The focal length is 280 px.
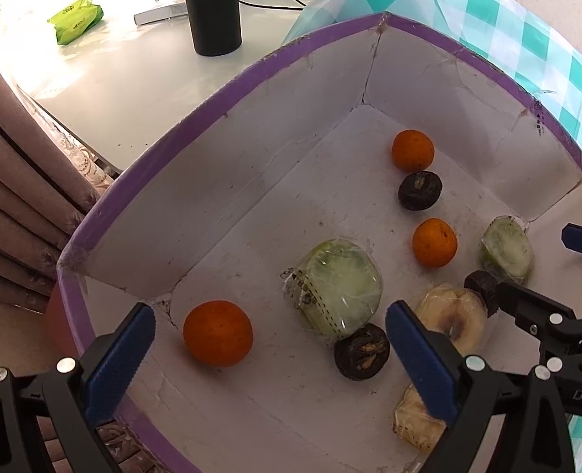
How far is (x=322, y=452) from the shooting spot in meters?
0.16

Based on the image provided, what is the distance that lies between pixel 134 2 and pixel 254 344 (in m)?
0.77

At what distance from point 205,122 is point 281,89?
6.5 cm

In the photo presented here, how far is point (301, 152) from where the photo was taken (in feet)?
0.80

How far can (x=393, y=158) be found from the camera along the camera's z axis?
9.56 inches

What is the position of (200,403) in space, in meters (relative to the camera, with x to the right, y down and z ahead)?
(-0.046, 0.090, 0.126)

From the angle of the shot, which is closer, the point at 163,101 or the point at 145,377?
the point at 145,377

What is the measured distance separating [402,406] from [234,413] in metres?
0.11

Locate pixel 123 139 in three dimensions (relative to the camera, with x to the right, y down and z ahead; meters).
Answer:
(-0.168, -0.098, 0.236)

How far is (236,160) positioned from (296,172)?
80mm

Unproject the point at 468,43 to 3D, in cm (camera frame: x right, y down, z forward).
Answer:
(29.3, -30.1, 30.3)

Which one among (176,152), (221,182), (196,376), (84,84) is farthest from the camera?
(84,84)

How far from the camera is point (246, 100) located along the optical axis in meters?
0.15

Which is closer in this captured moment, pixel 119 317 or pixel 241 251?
pixel 119 317

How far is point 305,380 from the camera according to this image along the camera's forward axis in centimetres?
18.1

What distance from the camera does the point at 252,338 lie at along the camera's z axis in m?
0.17

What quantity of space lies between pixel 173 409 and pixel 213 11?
365 mm

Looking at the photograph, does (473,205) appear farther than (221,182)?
Yes

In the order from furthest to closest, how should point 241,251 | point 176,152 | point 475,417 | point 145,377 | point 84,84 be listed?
point 84,84
point 241,251
point 176,152
point 145,377
point 475,417

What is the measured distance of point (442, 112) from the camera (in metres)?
0.23

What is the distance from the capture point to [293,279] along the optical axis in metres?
0.16

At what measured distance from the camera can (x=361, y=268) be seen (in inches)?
7.07

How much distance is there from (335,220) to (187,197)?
0.12 m
